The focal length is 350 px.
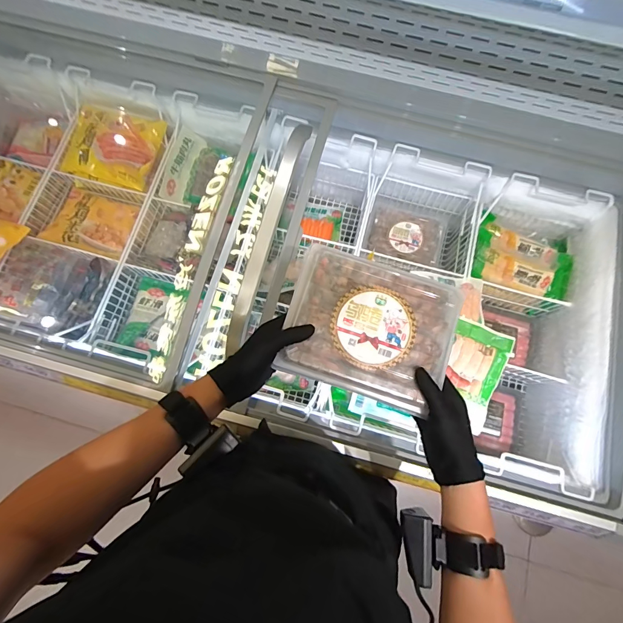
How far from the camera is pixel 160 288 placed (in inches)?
37.62

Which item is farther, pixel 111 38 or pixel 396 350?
pixel 111 38

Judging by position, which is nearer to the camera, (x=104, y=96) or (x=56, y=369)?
(x=56, y=369)

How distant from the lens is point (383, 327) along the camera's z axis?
1.459 feet

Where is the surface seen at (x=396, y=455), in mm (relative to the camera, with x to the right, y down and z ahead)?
(158, 268, 652)

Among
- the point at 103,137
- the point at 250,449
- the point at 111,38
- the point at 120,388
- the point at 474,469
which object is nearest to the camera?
the point at 474,469

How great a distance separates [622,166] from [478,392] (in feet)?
2.009

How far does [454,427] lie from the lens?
40.4 centimetres

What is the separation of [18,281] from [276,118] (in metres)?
0.722

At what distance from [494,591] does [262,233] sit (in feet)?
1.936

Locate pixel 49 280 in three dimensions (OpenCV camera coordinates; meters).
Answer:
(-0.643, -0.075, 0.859)

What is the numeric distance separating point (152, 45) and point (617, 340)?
3.958 feet

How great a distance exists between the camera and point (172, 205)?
0.935 metres

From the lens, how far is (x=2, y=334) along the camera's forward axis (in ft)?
2.356

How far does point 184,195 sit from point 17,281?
1.443ft

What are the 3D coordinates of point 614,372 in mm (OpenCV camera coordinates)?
(613, 124, 709)

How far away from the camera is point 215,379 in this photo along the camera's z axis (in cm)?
42.6

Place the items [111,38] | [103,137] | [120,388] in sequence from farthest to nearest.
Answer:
[103,137]
[111,38]
[120,388]

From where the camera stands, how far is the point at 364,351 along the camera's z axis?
0.439 meters

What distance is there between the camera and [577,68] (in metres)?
0.746

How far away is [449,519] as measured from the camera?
0.388 metres

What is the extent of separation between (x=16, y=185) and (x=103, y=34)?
0.449 m

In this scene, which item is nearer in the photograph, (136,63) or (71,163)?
(136,63)
